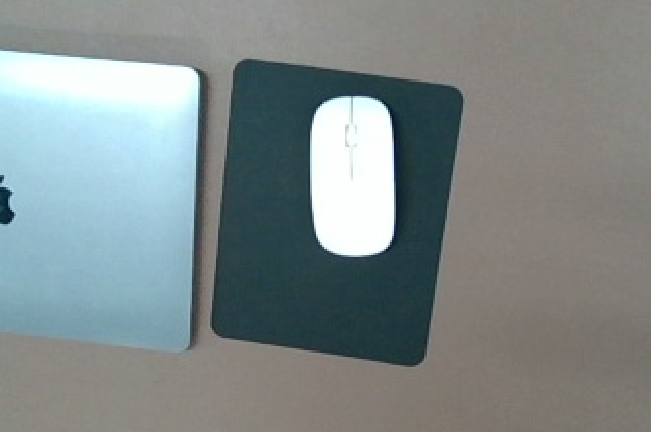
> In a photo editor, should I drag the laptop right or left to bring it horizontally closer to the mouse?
Right.
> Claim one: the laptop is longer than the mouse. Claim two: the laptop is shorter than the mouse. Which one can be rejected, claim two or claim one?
Claim two.
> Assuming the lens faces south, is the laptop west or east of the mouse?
East.
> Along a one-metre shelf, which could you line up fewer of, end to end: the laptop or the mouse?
The laptop.
